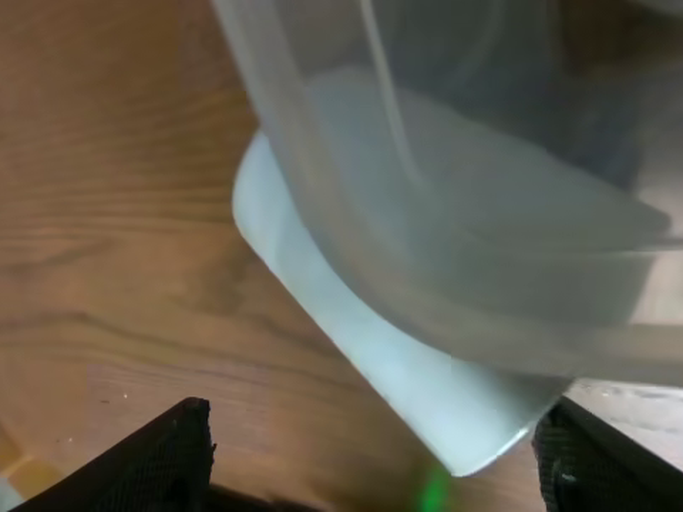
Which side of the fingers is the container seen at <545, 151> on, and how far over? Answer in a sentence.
Compared with the fingertips, the container seen at <545, 151> sits off to the side by 0.051 m right.
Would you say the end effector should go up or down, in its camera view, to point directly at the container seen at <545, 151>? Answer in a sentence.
For pointing at the container seen at <545, 151>, the required shift in the wrist image is up.
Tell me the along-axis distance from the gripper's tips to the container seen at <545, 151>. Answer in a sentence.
The forward distance from the fingertips along the tool axis to the container seen at <545, 151> is 0.057 m.
